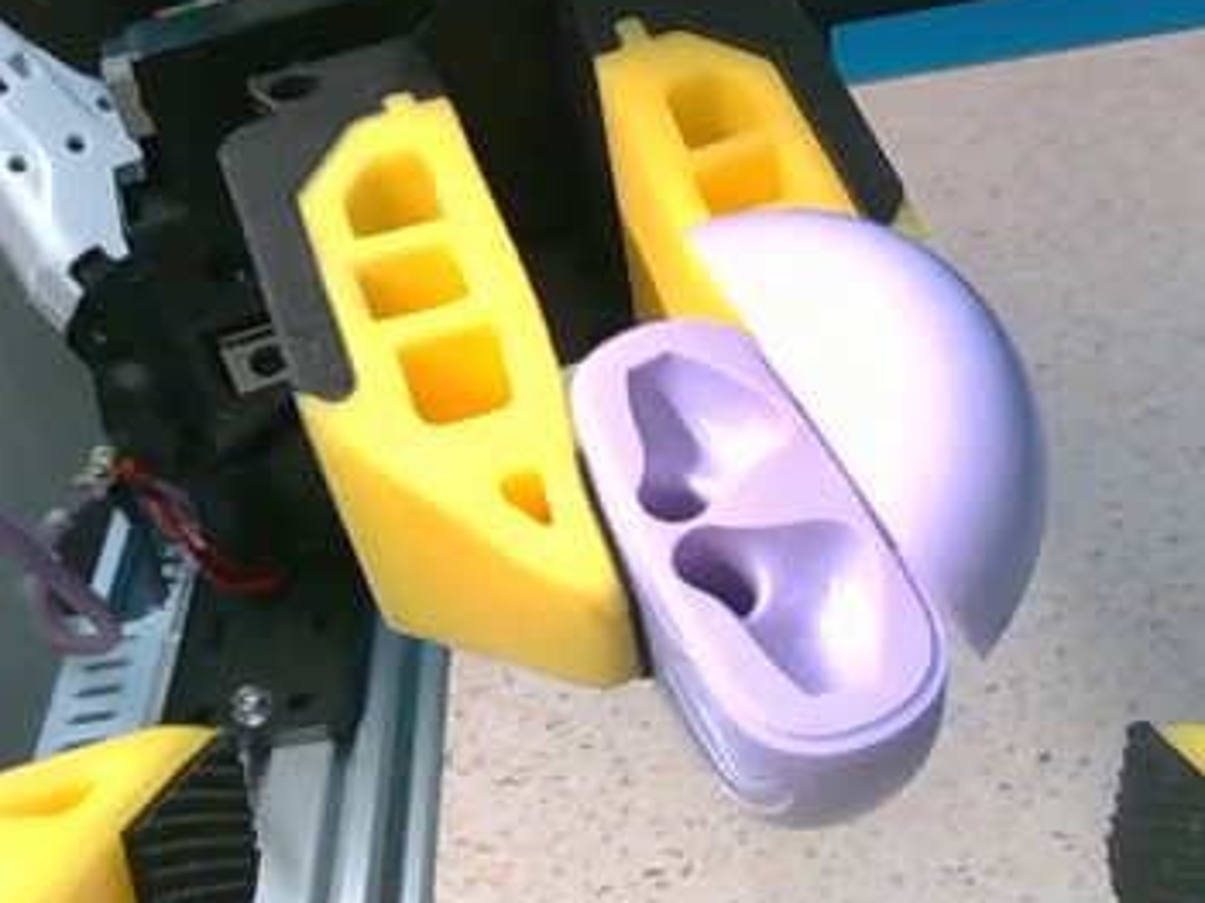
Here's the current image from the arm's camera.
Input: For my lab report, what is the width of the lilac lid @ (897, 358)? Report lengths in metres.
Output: 0.017 metres
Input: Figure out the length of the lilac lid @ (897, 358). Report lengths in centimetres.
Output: 3.5 centimetres
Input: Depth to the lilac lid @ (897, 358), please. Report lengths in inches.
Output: 4.2 inches
